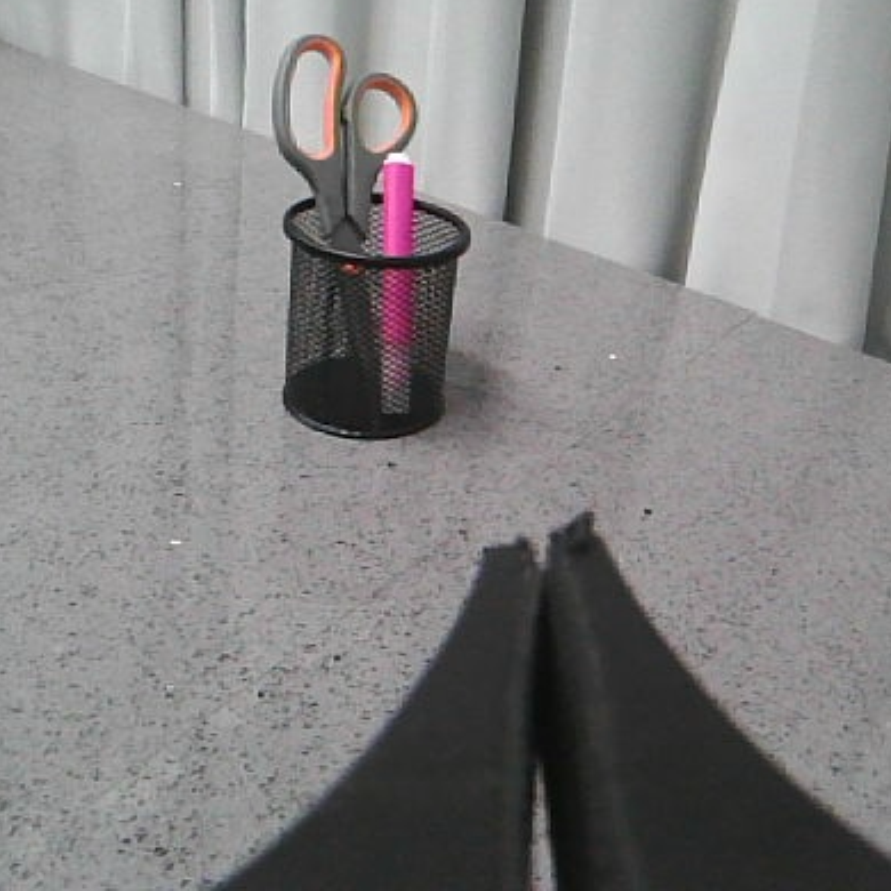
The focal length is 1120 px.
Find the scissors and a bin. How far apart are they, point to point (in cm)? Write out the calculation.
Scissors: pixel (339, 122), depth: about 54.9 cm
Bin: pixel (375, 327), depth: about 52.8 cm
Gap in the image plane: about 10.3 cm
Depth gap = 54.9 - 52.8 = 2.1 cm
Straight-line distance = sqrt(gap in the image plane^2 + depth gap^2) = sqrt(10.3^2 + 2.1^2) = 10.5 cm
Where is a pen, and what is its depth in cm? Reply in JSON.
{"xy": [398, 213], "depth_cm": 55.5}
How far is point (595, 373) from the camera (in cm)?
64.0
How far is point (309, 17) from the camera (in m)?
0.878
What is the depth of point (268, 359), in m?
0.600
